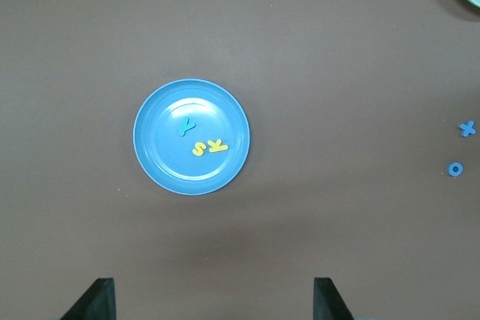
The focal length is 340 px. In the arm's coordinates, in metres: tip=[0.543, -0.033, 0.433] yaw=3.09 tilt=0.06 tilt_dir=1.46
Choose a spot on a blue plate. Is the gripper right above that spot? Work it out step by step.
Blue plate: at (190, 127)
Where the gripper would land: (231, 157)
Error right in the picture ≈ -0.070 m
Error up in the picture ≈ 0.053 m
Picture right, in the arm's axes = (cos(yaw), sin(yaw)) = (cos(3.09), sin(3.09)) = (-0.999, 0.052)
Picture up, in the arm's axes = (-sin(yaw), cos(yaw)) = (-0.052, -0.999)
Move = error right × picture right + error up × picture up = -0.070 × (-0.999, 0.052) + 0.053 × (-0.052, -0.999) = (0.067, -0.057) m
Goal = tip + move = (0.543, -0.033) + (0.067, -0.057) = (0.610, -0.090) m
Length of the move = √(0.067² + (-0.057)²) = 0.088 m
Lined up (within 0.02 m)? 0.088 ≥ 0.02, so no
